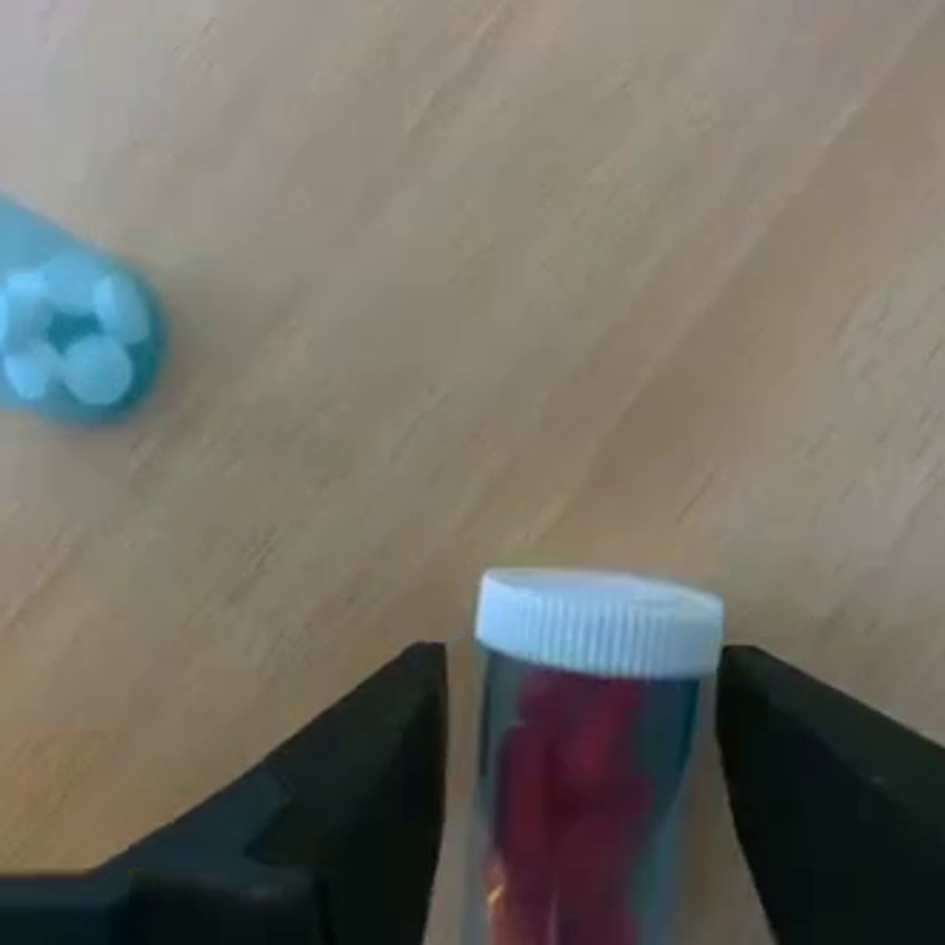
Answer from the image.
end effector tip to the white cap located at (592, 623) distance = 0.9 inches.
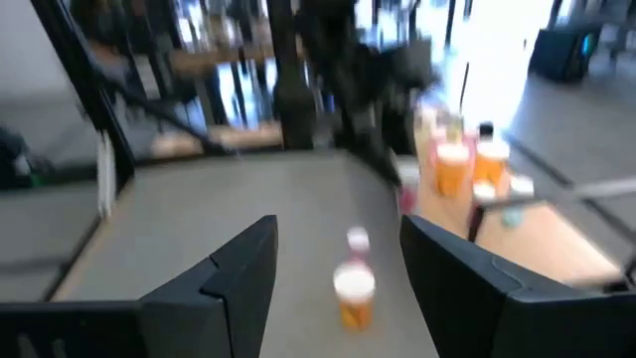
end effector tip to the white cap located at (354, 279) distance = 10.5 inches.
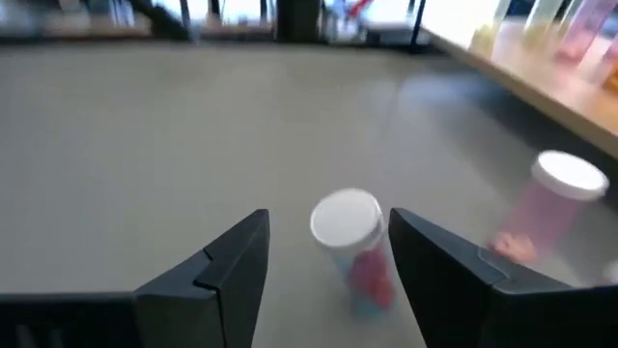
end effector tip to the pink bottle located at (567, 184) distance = 4.4 inches.
